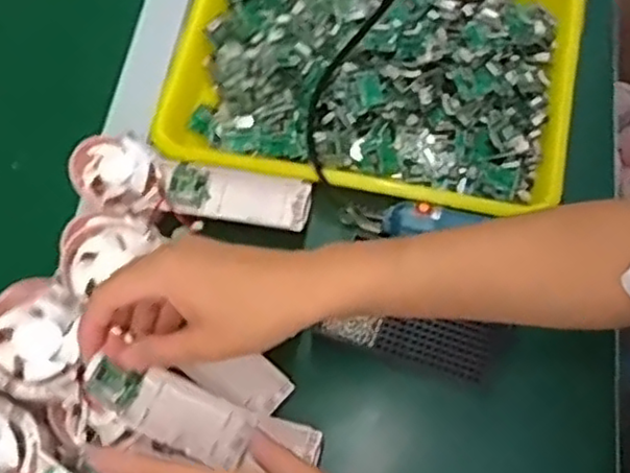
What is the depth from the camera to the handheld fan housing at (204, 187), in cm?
53.4
